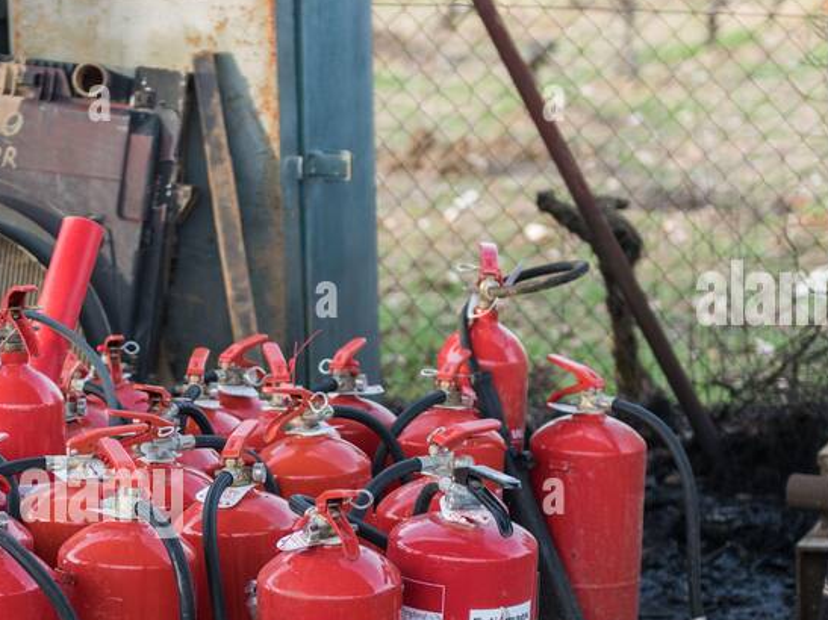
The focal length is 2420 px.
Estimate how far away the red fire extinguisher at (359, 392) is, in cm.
512.9
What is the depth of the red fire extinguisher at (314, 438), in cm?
473.8
